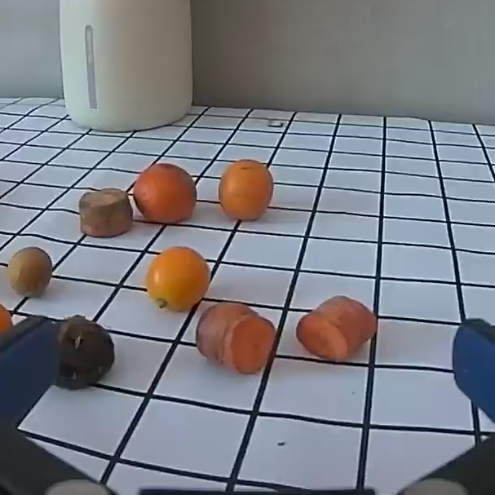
**Question:** If this shot were printed on clear film and looked at from the front, would the cream thermos jug appear on the right or left of the brownish cut carrot stub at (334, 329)?
**Answer:** left

**Question:** If you spun the picture half a turn, which of the cream thermos jug or the brownish cut carrot stub would sit higher in the frame?
**Answer:** the brownish cut carrot stub

**Question:** To centre the cream thermos jug, which direction would be productive to pan, left or right?
**Answer:** left

**Question:** If the brownish cut carrot stub were set centered on the cream thermos jug, would some of the cream thermos jug still show around it when seen from above?
**Answer:** yes

**Question:** If the cream thermos jug rested centered on top of the brownish cut carrot stub, would it hide the brownish cut carrot stub from a camera looking straight down?
**Answer:** yes

**Question:** If a banner gradually covered the image from the top down, which of the cream thermos jug or the brownish cut carrot stub would be hidden first?
**Answer:** the cream thermos jug

